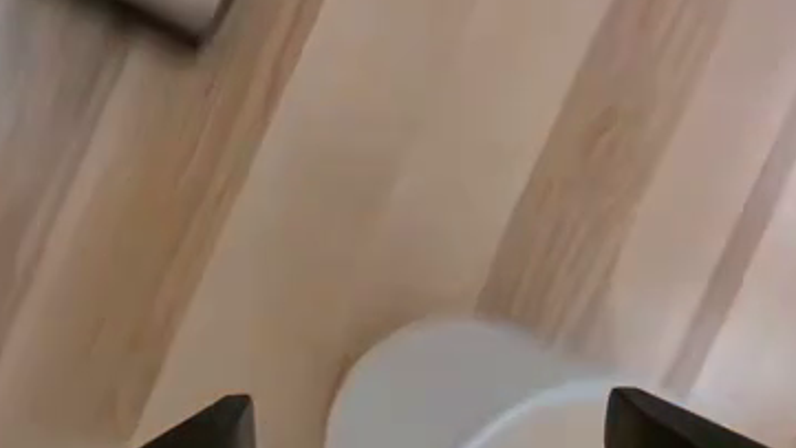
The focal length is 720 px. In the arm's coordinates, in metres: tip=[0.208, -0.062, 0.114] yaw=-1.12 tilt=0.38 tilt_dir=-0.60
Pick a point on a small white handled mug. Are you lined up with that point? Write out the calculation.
Small white handled mug: pixel (466, 435)
Where the gripper would land: (261, 296)
Offset right in the image ~ 0.029 m
Offset up in the image ~ -0.021 m
Image right, in the arm's axes = (cos(yaw), sin(yaw)) = (cos(-1.12), sin(-1.12)) = (0.436, -0.900)
Image up, in the arm's axes = (-sin(yaw), cos(yaw)) = (0.900, 0.436)
Move = offset right * image right + offset up * image up = 0.029 * (0.436, -0.900) + (-0.021) * (0.900, 0.436) = (-0.006, -0.035) m
New position = tip + move = (0.208, -0.062) + (-0.006, -0.035) = (0.202, -0.097) m
Length of the move = sqrt((-0.006)**2 + (-0.035)**2) = 0.036 m
Lined up (within 0.02 m)? 0.036 >= 0.02, so no
